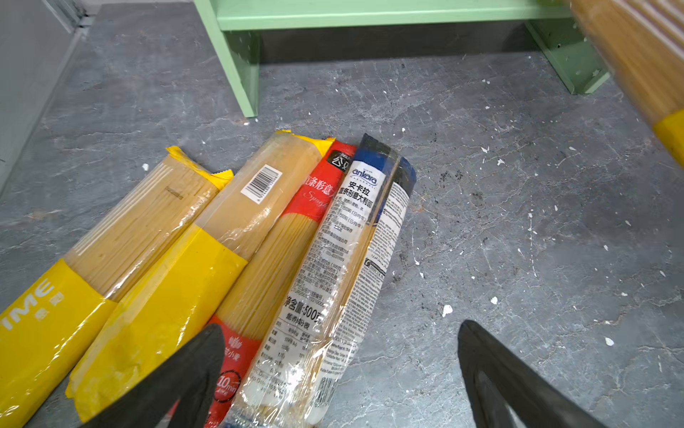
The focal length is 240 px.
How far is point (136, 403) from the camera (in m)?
0.062
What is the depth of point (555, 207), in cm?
29.3
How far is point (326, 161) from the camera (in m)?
0.274
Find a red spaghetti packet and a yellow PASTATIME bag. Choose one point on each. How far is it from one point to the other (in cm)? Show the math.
Red spaghetti packet: pixel (314, 195), depth ≈ 25.4 cm
Yellow PASTATIME bag: pixel (72, 323), depth ≈ 20.2 cm
Gap across the image ≈ 22.4 cm
Depth gap = 25.4 − 20.2 = 5.2 cm
Straight-line distance = √(gap across the image² + depth gap²) = √(22.4² + 5.2²) = 23.0 cm
